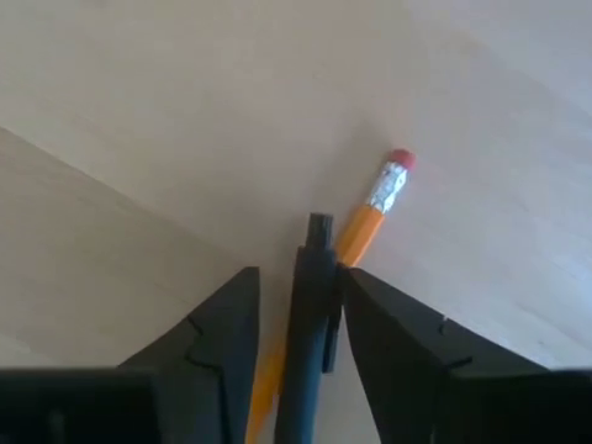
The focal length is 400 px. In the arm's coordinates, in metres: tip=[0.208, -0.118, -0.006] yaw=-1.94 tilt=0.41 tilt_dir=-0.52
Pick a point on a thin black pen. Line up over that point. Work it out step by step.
Thin black pen: at (310, 323)
Where the gripper would land: (308, 287)
Offset right in the image ≈ 0.000 m
Offset up in the image ≈ -0.009 m
Image right, in the arm's axes = (cos(yaw), sin(yaw)) = (cos(-1.94), sin(-1.94)) = (-0.361, -0.933)
Image up, in the arm's axes = (-sin(yaw), cos(yaw)) = (0.933, -0.361)
Move = offset right × image right + offset up × image up = 0.000 × (-0.361, -0.933) + (-0.009) × (0.933, -0.361) = (-0.008, 0.003) m
New position = tip + move = (0.208, -0.118) + (-0.008, 0.003) = (0.200, -0.115) m
Length of the move = √((-0.008)² + 0.003²) = 0.009 m
Lined up already (within 0.02 m)? 0.009 < 0.02, so yes
